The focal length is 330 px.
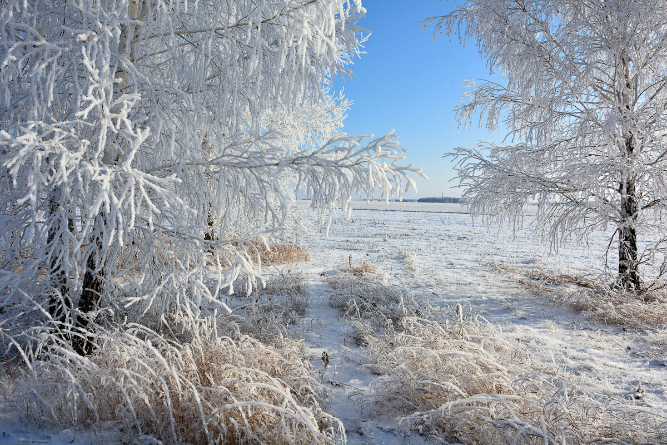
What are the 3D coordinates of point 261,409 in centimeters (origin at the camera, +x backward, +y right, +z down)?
(-228, -49, 128)

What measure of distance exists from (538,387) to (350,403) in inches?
57.7

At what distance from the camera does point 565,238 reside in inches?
244

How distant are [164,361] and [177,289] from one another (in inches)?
27.2

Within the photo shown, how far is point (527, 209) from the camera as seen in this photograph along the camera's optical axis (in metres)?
7.05

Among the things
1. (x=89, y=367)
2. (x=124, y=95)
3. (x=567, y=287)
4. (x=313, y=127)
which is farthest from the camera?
(x=313, y=127)

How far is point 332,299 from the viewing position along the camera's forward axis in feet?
18.5

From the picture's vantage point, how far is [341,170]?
2.83 m

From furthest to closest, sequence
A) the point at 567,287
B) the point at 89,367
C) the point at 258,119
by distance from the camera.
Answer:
the point at 567,287 → the point at 258,119 → the point at 89,367

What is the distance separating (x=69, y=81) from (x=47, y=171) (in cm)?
101

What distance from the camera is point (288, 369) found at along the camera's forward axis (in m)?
2.91

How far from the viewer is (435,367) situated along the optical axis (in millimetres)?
3031

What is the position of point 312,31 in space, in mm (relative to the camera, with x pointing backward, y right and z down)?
(-3021, -190, -1736)

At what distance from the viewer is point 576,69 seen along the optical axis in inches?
222

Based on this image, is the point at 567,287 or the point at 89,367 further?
the point at 567,287

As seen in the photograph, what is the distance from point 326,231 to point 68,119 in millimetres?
2510

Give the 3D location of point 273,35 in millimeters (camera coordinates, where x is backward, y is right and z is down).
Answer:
(-3199, -582, -1801)

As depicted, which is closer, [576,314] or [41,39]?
[41,39]

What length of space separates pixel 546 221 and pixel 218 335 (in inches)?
267

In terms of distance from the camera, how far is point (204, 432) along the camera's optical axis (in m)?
2.20

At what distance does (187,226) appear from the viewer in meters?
2.97

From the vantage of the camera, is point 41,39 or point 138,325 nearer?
point 41,39

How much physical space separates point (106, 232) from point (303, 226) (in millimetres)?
8025
